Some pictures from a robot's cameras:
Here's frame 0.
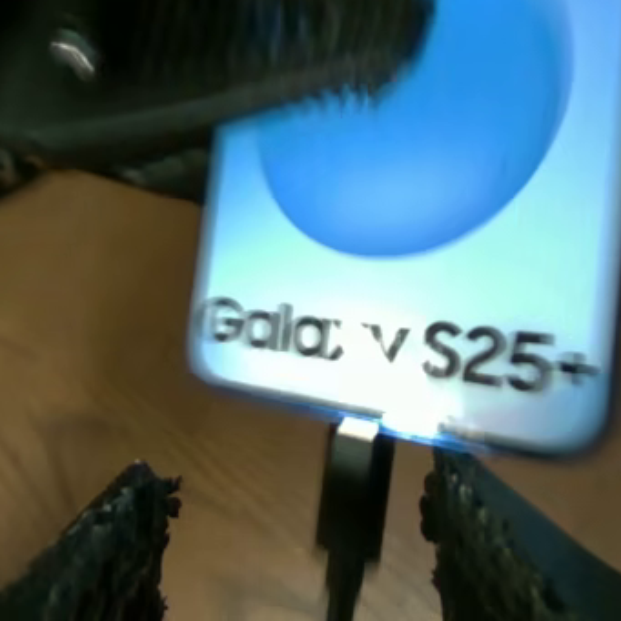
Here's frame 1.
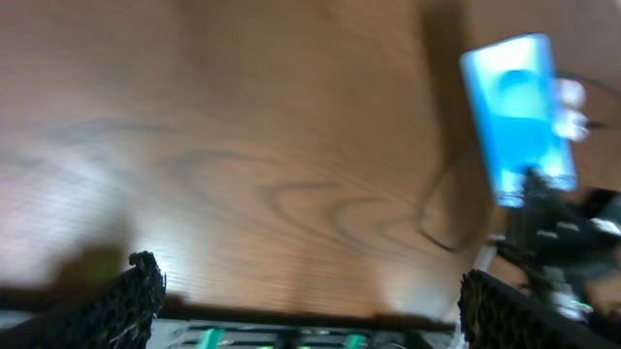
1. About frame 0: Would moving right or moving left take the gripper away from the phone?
left
